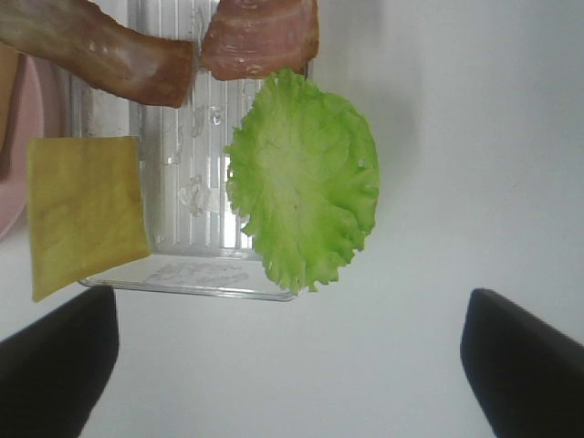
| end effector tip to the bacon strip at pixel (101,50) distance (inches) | 8.5 |
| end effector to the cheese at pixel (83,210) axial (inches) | 5.4 |
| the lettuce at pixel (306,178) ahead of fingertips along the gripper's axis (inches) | 4.6 |
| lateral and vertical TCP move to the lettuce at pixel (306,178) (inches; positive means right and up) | (+0.4, +0.1) |
